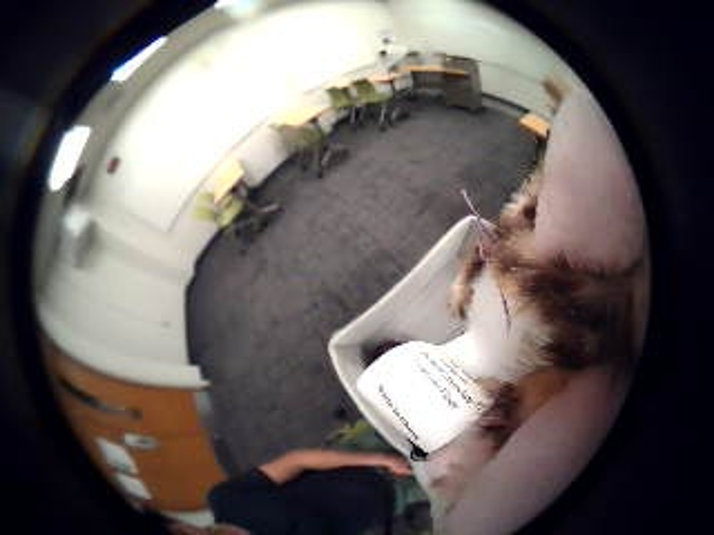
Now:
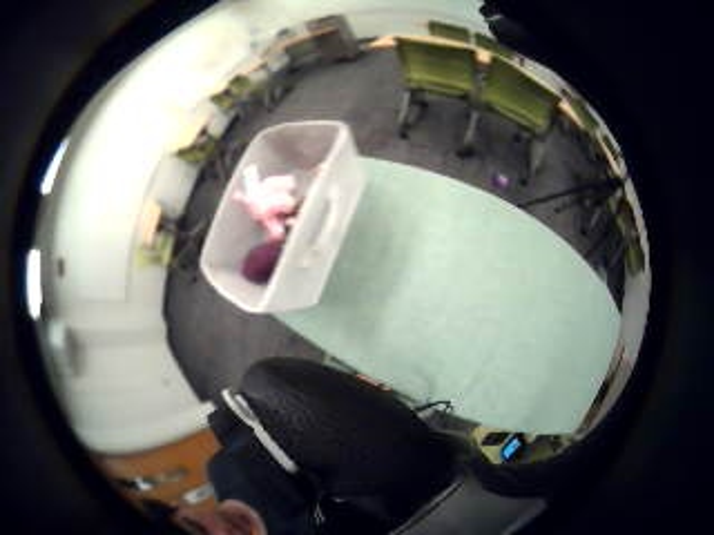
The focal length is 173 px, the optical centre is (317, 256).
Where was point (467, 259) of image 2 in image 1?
out of view
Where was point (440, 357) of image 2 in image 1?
out of view
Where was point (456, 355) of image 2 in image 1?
out of view
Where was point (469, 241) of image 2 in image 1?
out of view
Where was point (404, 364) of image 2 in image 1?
out of view
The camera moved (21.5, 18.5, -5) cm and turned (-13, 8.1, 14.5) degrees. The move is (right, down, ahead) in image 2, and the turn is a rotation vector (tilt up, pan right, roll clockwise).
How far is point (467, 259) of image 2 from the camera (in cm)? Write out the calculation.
In image 1: out of view, so can't triangulate
Depth ≈ 27.5 cm
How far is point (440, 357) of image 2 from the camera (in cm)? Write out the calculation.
In image 1: out of view, so can't triangulate
Depth ≈ 27.0 cm
